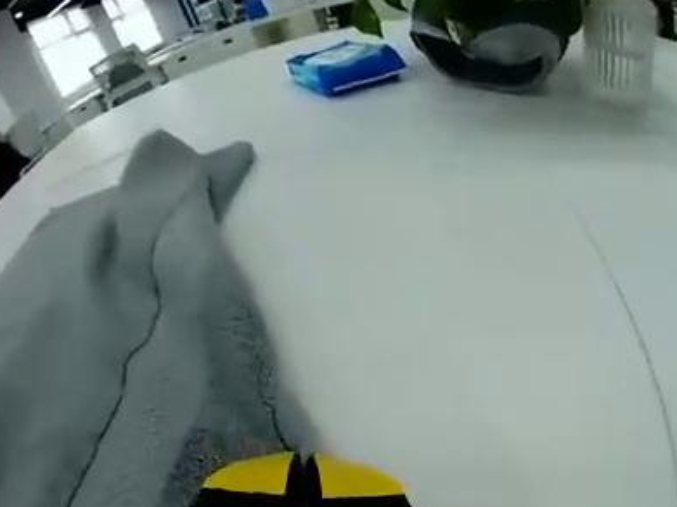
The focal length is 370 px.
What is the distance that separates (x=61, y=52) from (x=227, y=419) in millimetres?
6305

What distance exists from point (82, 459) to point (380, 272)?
174 millimetres

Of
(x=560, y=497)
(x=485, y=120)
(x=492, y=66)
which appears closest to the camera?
(x=560, y=497)

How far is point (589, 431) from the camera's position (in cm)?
10.0

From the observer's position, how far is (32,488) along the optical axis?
0.340 feet

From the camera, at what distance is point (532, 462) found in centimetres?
9.9

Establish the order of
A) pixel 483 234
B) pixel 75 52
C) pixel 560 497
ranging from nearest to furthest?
pixel 560 497 → pixel 483 234 → pixel 75 52

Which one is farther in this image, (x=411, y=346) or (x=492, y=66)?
(x=492, y=66)

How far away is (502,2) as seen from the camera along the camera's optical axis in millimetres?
255

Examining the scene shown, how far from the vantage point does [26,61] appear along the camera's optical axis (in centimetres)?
272.9

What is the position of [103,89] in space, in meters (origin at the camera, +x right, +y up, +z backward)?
(-1.830, 1.388, -2.287)

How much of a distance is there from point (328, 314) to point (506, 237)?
0.337ft

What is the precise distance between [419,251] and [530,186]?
9.5 cm

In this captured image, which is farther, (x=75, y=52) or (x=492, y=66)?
(x=75, y=52)

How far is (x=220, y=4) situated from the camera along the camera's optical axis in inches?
175.89

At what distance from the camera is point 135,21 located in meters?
4.94

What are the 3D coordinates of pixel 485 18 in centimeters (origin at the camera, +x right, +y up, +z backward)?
(14.3, 22.2, -27.2)

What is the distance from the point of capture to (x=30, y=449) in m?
0.12

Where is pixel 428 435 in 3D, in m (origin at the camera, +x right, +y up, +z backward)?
(0.034, -0.064, -0.117)

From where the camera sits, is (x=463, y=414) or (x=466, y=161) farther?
(x=466, y=161)

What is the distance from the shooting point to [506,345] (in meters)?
0.14

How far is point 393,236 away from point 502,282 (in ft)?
0.22

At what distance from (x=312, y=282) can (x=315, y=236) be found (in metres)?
0.04
